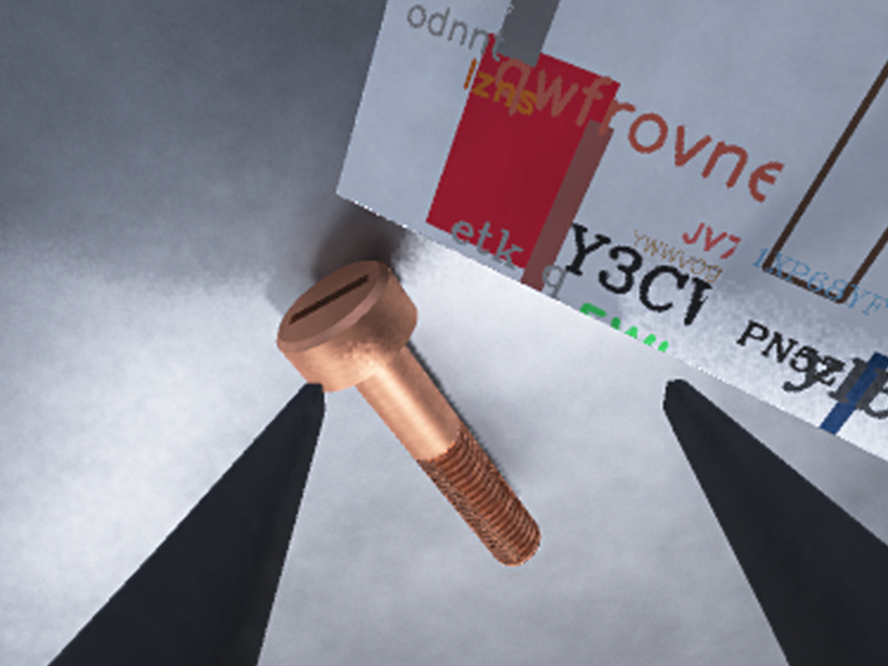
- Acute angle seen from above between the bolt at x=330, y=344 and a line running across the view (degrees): 61
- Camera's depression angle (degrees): 57
